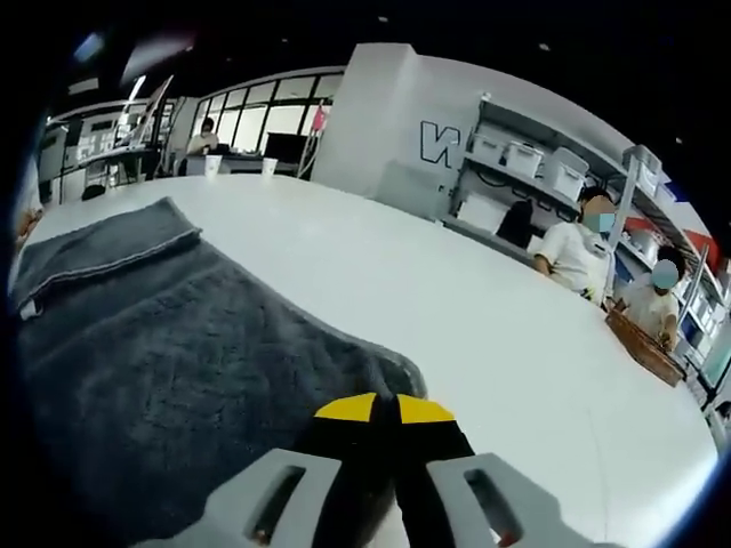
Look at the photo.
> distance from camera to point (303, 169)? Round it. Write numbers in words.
two hundred forty-eight centimetres
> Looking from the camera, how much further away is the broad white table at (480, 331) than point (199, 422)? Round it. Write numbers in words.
seventeen centimetres
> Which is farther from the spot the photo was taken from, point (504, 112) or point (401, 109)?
point (401, 109)
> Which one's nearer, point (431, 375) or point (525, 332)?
point (431, 375)
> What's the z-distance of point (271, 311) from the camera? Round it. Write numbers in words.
seventeen centimetres
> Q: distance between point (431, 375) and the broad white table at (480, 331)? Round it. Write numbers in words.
eleven centimetres
